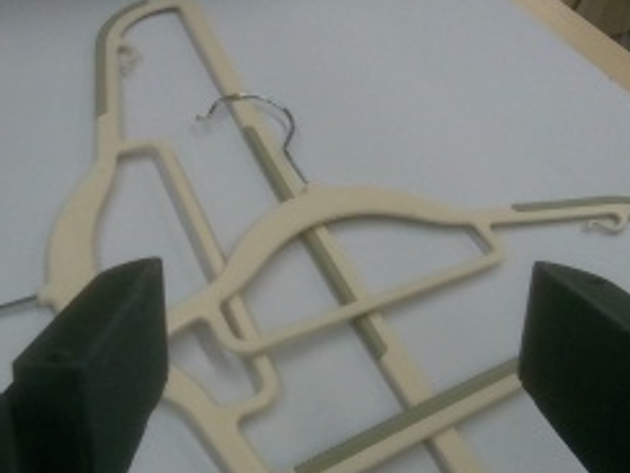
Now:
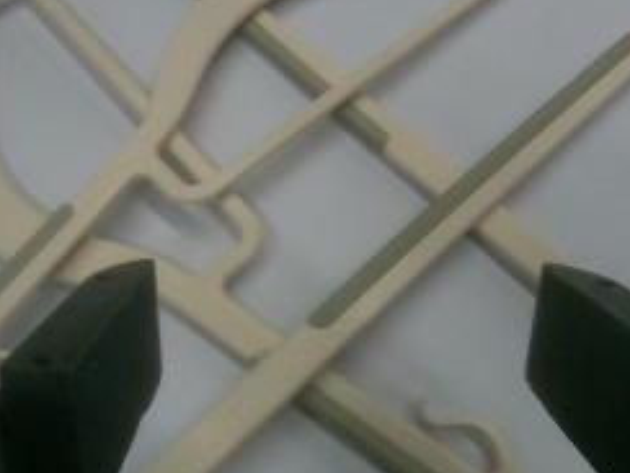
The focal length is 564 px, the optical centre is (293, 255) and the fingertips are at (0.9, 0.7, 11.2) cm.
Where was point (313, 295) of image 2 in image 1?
[301, 452]
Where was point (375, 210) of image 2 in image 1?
[362, 402]
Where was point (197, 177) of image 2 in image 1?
[243, 334]
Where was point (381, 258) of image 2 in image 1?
[358, 440]
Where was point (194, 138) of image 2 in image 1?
[248, 304]
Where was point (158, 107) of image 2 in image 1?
[230, 272]
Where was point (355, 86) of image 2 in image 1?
[373, 305]
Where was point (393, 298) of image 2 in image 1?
out of view
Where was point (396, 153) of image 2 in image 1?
[389, 364]
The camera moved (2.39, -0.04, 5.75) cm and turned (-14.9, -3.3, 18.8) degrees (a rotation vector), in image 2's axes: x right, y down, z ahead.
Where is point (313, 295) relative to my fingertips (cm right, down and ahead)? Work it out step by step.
In image 1: (301, 452)
Lens distortion: small
Without the rotation = (301, 452) rotated by (14.9, 3.3, -18.8) degrees = (369, 284)
Disparity in x = 369 − 313 = 56 px
Pixels from centre = 369 − 293 = 76 px
Depth = (focal length × move right − pixels from centre × move ahead) / disparity = (564 × 2.39 − 76 × 5.75) / 56 = (1347.96 − 437) / 56 = 910.96 / 56 = 16.3 cm
Right of the camera = (x − centre x) × depth / focal length = (313 − 293) × 16.3 / 564 = 0.6 cm
Down from the camera = (y − centre y) × depth / focal length = (295 − 255) × 16.3 / 564 = 1.2 cm
From the fingertips = (right, down, depth) − fingertips = (0.6, 1.2, 16.3) − (0.9, 0.7, 11.2) = (-0.3, 0.5, 5.1) cm
Between the fingers? no
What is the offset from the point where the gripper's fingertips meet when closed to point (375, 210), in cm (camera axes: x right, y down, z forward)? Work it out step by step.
In image 1: (362, 402)
Lens distortion: small
Without the rotation = (362, 402) rotated by (14.9, 3.3, -18.8) degrees = (412, 221)
Disparity in x = 412 − 375 = 37 px
Pixels from centre = 412 − 293 = 119 px
Depth = (focal length × move right − pixels from centre × move ahead) / disparity = (564 × 2.39 − 119 × 5.75) / 37 = (1347.96 − 684.25) / 37 = 663.71 / 37 = 17.9 cm
Right of the camera = (x − centre x) × depth / focal length = (375 − 293) × 17.9 / 564 = 2.6 cm
Down from the camera = (y − centre y) × depth / focal length = (210 − 255) × 17.9 / 564 = -1.4 cm
From the fingertips = (right, down, depth) − fingertips = (2.6, -1.4, 17.9) − (0.9, 0.7, 11.2) = (1.7, -2.1, 6.7) cm
Between the fingers? no
